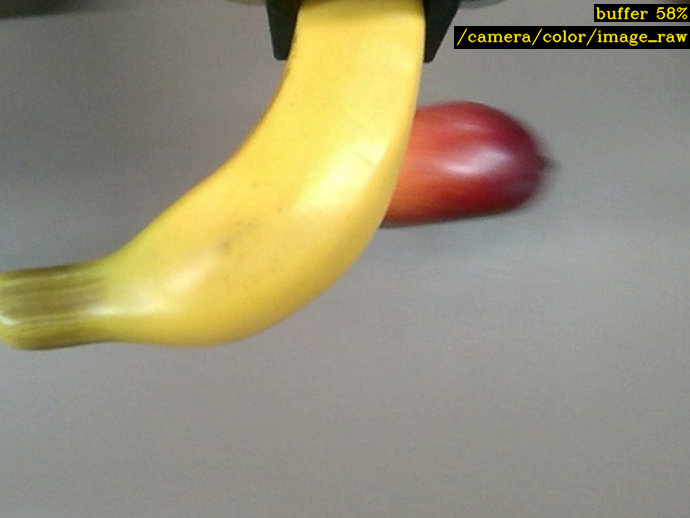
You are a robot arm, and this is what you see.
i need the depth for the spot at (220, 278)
Approximately 12.4 centimetres.
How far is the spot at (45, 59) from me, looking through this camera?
Approximately 30.3 centimetres.
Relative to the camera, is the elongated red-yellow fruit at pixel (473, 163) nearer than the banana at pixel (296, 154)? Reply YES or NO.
NO.
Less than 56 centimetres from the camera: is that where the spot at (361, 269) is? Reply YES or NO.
YES.
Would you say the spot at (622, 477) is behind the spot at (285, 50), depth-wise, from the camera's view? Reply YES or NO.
YES.
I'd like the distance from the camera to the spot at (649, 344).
Approximately 35.1 centimetres.
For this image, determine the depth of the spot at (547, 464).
Approximately 34.1 centimetres.
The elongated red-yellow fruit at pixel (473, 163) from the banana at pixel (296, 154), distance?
Approximately 17.5 centimetres.
